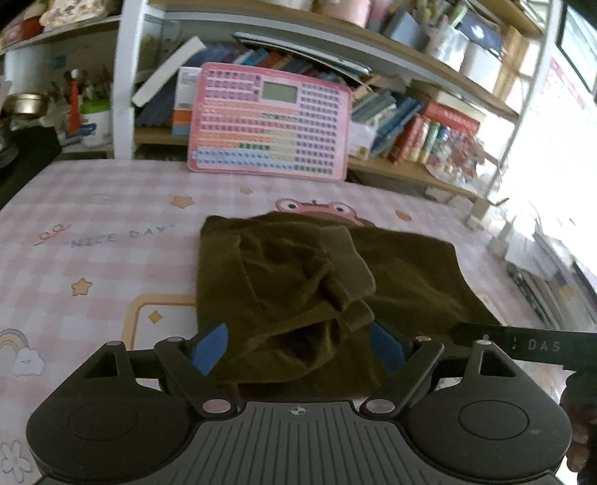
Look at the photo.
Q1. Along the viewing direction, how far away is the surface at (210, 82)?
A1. 41.6 cm

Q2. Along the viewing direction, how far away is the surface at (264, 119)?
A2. 47.0 cm

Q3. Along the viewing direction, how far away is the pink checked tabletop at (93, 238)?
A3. 27.7 cm

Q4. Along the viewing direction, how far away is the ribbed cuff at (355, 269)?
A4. 25.6 cm

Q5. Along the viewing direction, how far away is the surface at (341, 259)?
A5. 26.5 cm

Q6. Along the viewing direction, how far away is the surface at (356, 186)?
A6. 57.1 cm

